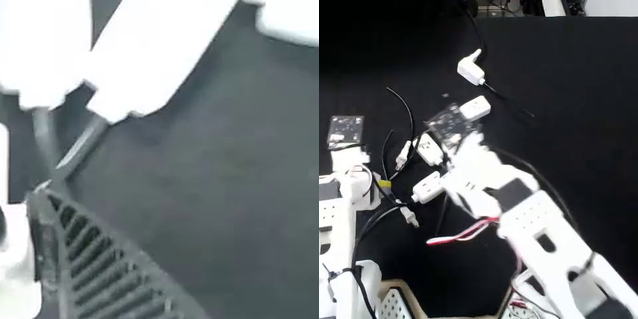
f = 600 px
Between the spot at pixel (225, 114) and the spot at pixel (79, 274), the nearer to the camera turns out to be the spot at pixel (79, 274).
Measured in 3D, the distance from the spot at pixel (79, 274) to the spot at pixel (95, 146) is 4 inches.
The spot at pixel (95, 146) appears at a camera distance of 8 inches.
The spot at pixel (3, 166) is at a depth of 7 inches.
